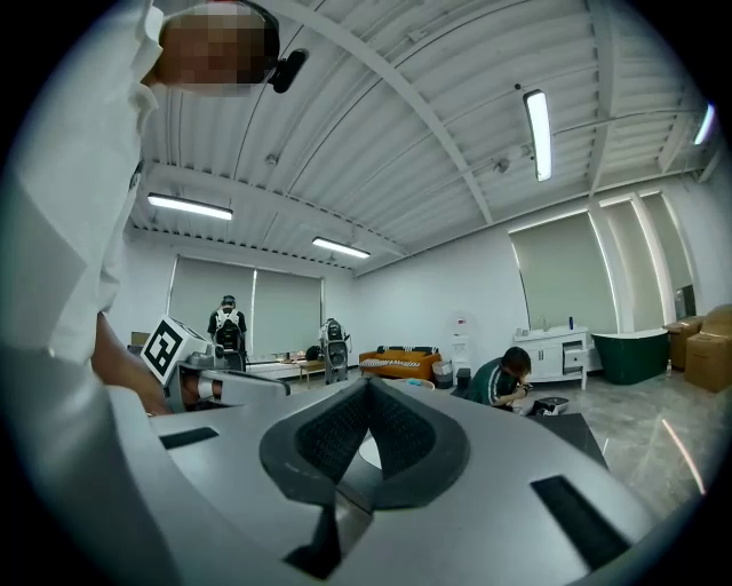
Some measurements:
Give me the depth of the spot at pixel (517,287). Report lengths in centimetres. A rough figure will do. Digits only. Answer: 239
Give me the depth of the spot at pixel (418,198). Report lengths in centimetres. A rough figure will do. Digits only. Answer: 233
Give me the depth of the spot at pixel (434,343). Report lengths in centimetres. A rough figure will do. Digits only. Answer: 342
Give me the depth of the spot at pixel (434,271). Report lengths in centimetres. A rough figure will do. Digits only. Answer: 359
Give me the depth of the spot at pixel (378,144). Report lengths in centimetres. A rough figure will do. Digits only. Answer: 148
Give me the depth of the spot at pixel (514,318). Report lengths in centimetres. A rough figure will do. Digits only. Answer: 238
